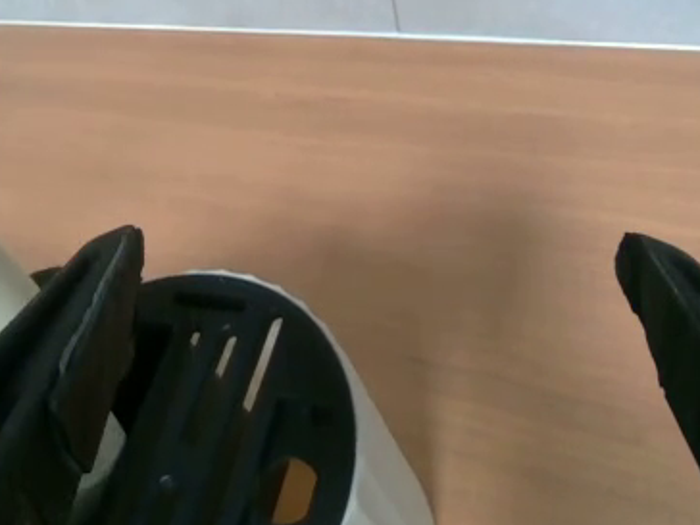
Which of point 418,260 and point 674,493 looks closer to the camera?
point 674,493

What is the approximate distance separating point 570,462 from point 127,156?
49.8 centimetres

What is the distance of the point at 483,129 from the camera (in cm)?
54.4

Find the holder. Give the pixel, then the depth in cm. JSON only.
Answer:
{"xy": [370, 485], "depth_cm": 20.6}

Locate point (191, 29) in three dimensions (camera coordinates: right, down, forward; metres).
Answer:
(-0.185, -0.271, 0.728)

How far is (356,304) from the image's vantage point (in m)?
0.464

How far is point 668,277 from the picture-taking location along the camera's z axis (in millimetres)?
117

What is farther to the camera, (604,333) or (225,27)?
(225,27)

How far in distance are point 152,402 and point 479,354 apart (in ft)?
0.839

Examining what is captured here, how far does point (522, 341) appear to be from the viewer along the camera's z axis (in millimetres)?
421

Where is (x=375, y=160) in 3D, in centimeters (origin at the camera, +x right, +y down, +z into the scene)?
(2.2, -8.9, 55.1)

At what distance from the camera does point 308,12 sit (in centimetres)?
65.1

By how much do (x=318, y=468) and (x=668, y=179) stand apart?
1.285ft

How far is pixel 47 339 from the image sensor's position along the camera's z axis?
0.301 feet

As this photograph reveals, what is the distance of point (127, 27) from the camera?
30.16 inches

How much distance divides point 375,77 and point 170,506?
0.506 meters

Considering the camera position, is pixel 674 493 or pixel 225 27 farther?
pixel 225 27

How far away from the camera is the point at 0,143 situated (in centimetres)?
70.6
